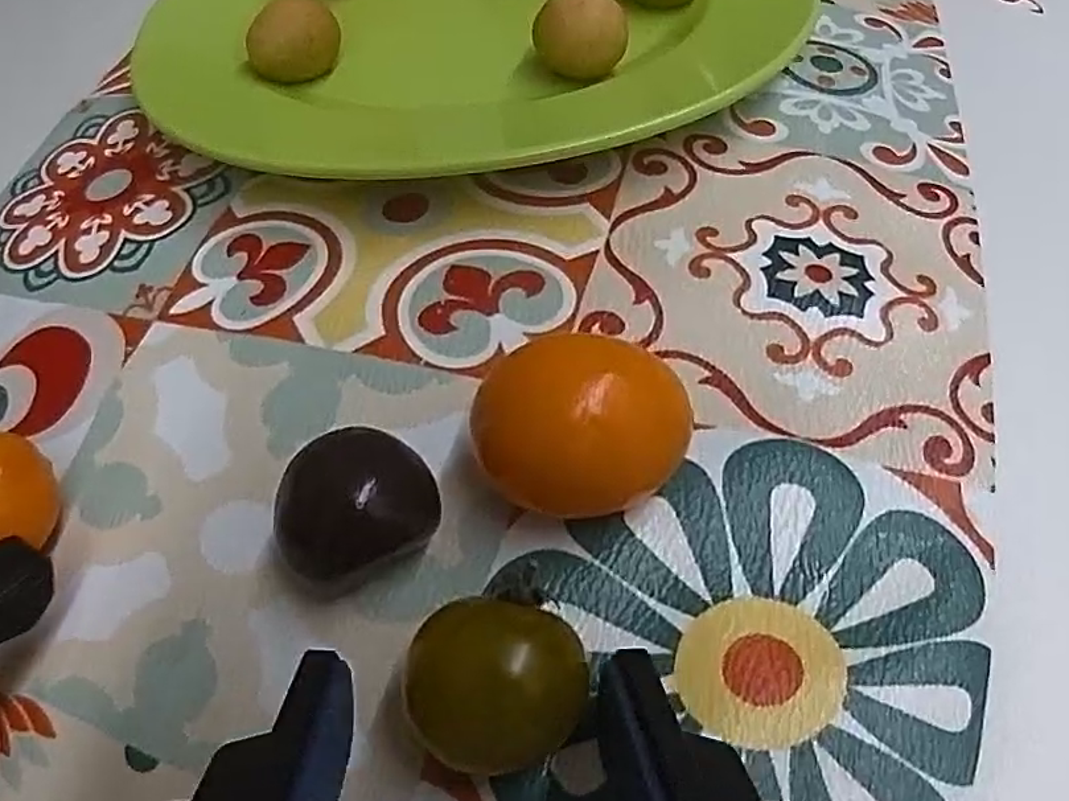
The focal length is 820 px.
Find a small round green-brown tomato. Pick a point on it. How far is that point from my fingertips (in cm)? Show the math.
Where the fingertips would meet: at (482, 676), depth ≈ 12.9 cm
Small round green-brown tomato: at (497, 686), depth ≈ 11.1 cm
Forward = object depth − fingertip depth = 11.1 − 12.9 = -1.8 cm
Right of the fingertips ≈ 0.2 cm
Down from the fingertips ≈ -0.4 cm
Distance = √(forward² + right² + down²) = √((-1.8)² + 0.2² + (-0.4)²) = 1.9 cm
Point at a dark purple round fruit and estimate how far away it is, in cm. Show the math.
Position in the image: (354, 510)
Opposite edges: (279, 546), (423, 460)
Apparent size = √((423 − 279)² + (546 − 460)²) = 168 px
True size ≈ 2.8 cm
Depth = focal length × true size / apparent size = 820 × 2.8 / 168 = 13.7 cm
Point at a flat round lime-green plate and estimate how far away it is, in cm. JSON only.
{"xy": [411, 124], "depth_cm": 18.9}
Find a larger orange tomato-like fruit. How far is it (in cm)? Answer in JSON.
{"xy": [579, 424], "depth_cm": 12.8}
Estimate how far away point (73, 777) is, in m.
0.130
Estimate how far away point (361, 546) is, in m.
0.131
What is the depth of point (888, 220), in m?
0.174
